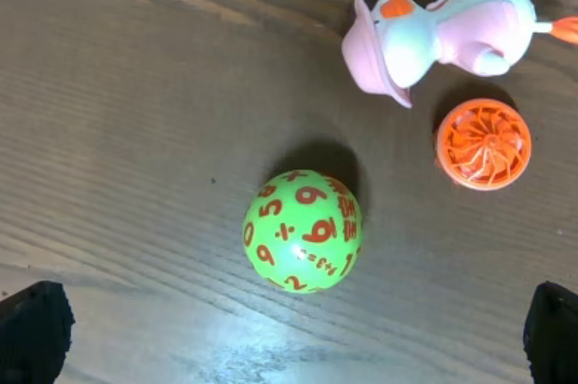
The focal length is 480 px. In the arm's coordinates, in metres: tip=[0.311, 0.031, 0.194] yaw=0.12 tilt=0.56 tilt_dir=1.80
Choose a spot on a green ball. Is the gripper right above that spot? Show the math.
Green ball: pixel (303, 234)
Spot straight below the gripper: (305, 236)
Error right in the image: about -0.001 m
Error up in the image: about 0.001 m
Image right, in the arm's axes = (cos(yaw), sin(yaw)) = (cos(0.12), sin(0.12)) = (0.993, 0.120)
Image up, in the arm's axes = (-sin(yaw), cos(yaw)) = (-0.120, 0.993)
Move = error right * image right + error up * image up = -0.001 * (0.993, 0.120) + 0.001 * (-0.120, 0.993) = (-0.001, 0.001) m
New position = tip + move = (0.311, 0.031) + (-0.001, 0.001) = (0.310, 0.032) m
Distance to move = sqrt((-0.001)^2 + 0.001^2) = 0.001 m
Lined up (within 0.02 m)? 0.001 < 0.02, so yes
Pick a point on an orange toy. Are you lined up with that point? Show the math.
Orange toy: pixel (484, 136)
Spot straight below the gripper: (305, 236)
Error right in the image: about 0.099 m
Error up in the image: about 0.053 m
Image right, in the arm's axes = (cos(yaw), sin(yaw)) = (cos(0.12), sin(0.12)) = (0.993, 0.120)
Image up, in the arm's axes = (-sin(yaw), cos(yaw)) = (-0.120, 0.993)
Move = error right * image right + error up * image up = 0.099 * (0.993, 0.120) + 0.053 * (-0.120, 0.993) = (0.092, 0.065) m
New position = tip + move = (0.311, 0.031) + (0.092, 0.065) = (0.403, 0.096) m
Distance to move = sqrt(0.092^2 + 0.065^2) = 0.113 m
Lined up (within 0.02 m)? 0.113 >= 0.02, so no
